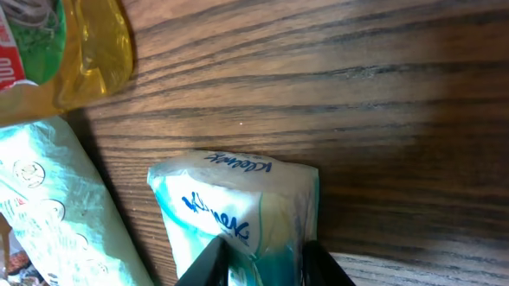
Prompt: If a pointer landed on the Kleenex pack at (239,196) when it was meant for the bottle at (64,32), which direction would correct it, right or left?
A. right
B. left
Response: B. left

Prompt: Turn the picture upside down. Is the Kleenex pack at (239,196) now to the right or left of the bottle at (64,32)?
A. left
B. right
Response: A. left

